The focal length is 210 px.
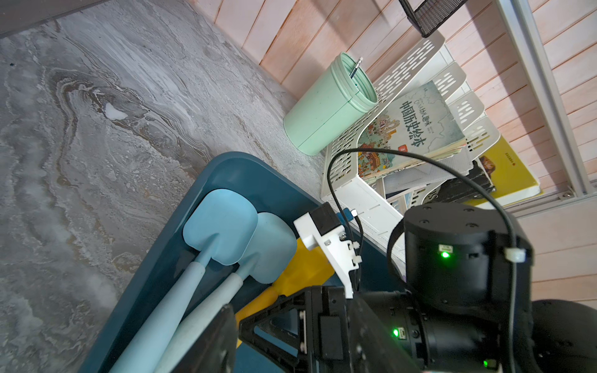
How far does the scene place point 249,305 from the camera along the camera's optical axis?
223 millimetres

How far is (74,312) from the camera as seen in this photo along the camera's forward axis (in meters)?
0.159

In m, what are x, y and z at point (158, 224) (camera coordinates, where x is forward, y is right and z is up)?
(0.219, -0.141, -0.033)

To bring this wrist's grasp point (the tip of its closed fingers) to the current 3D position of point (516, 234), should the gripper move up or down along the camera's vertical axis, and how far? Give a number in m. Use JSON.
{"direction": "up", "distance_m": 0.027}

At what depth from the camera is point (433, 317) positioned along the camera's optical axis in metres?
0.138

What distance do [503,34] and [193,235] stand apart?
64.8 centimetres

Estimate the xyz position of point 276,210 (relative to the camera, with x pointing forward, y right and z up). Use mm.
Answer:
(288, -23, -26)

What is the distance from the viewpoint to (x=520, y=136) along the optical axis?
550mm

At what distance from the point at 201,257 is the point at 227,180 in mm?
85

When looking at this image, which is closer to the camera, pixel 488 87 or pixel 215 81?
pixel 215 81

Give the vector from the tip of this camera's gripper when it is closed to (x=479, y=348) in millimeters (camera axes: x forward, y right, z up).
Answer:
(27, 109, -36)

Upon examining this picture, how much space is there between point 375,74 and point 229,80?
1.102ft

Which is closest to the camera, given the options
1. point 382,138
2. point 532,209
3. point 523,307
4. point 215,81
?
point 523,307

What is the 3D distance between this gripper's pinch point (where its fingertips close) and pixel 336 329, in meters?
0.084

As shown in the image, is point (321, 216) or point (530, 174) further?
point (530, 174)

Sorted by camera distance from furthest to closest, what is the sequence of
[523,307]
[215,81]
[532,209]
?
[532,209], [215,81], [523,307]

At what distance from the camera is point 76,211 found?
0.183 meters

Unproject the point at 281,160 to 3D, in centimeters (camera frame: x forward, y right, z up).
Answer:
(38.2, -2.1, 5.2)

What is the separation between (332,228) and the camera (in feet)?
0.673

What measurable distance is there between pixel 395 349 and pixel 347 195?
333 mm

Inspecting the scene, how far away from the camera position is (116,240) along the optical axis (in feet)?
0.628

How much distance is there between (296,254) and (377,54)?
17.74 inches

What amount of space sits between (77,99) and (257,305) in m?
0.278

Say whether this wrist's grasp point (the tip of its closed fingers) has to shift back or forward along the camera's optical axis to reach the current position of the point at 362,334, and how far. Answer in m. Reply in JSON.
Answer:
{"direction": "back", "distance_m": 0.019}

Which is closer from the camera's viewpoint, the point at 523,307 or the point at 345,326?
the point at 523,307

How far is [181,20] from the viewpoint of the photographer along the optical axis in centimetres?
37.1

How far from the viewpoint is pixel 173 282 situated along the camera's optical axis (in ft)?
0.685
